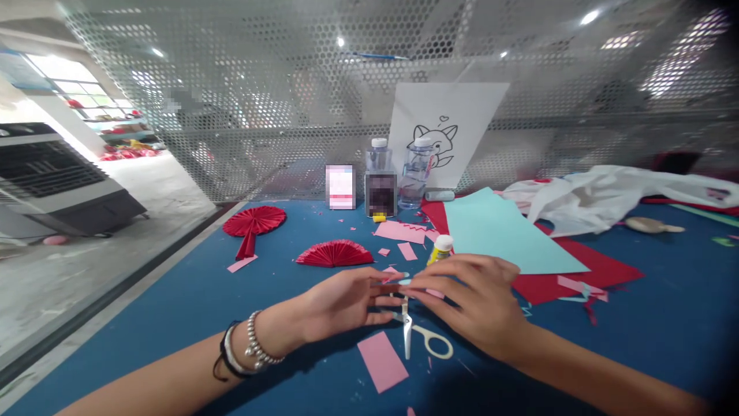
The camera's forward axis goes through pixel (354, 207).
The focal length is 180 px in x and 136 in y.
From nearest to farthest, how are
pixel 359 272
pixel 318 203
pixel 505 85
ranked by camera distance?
pixel 359 272 < pixel 505 85 < pixel 318 203

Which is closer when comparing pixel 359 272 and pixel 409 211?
pixel 359 272

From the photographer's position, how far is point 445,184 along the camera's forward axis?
1.703ft

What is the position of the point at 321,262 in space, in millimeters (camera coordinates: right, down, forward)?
(-59, 132, 328)

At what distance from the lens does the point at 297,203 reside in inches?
22.44

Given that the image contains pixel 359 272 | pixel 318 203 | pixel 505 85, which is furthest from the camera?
pixel 318 203

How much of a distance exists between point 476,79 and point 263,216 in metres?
0.601

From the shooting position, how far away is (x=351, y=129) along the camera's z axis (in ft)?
1.409

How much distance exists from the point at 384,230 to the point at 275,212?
0.981 ft

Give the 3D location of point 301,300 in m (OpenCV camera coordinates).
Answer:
(-0.051, 0.119, 0.174)

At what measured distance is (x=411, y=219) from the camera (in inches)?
18.06

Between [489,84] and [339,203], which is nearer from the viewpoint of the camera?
[489,84]

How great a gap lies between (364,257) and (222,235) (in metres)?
0.354

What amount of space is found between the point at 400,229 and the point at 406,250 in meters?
0.075

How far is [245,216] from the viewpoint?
47.9 centimetres

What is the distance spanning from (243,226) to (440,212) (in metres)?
0.501

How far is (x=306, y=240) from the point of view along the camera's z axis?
0.406 metres

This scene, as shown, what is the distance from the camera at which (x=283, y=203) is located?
574 mm

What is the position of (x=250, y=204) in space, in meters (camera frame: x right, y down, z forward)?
(-0.330, -0.013, 0.575)

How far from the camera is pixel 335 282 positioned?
18.3 centimetres

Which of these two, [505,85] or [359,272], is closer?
[359,272]

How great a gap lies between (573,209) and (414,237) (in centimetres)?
36.4

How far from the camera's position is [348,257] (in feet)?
1.106
